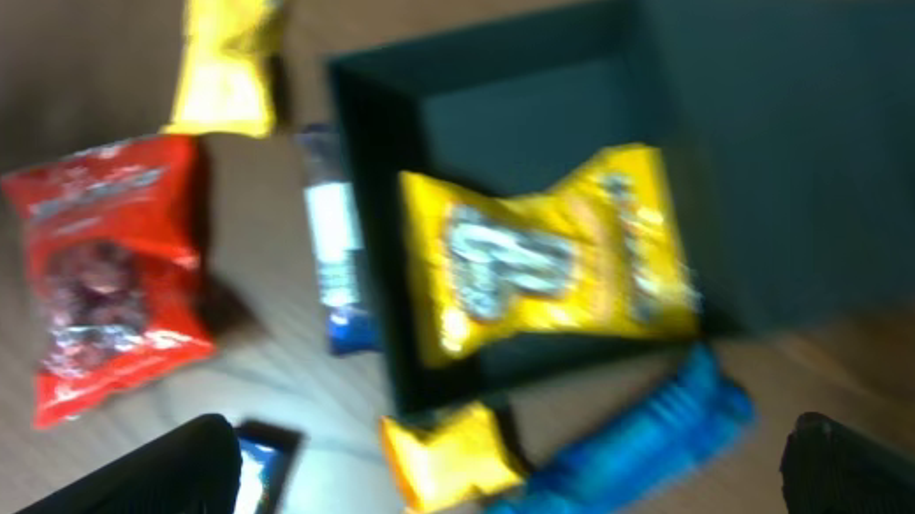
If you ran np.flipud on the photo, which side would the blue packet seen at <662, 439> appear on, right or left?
right

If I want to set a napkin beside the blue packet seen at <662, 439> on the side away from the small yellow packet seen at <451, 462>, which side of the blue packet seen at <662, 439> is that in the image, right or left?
right

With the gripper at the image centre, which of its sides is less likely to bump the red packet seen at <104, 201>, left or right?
right

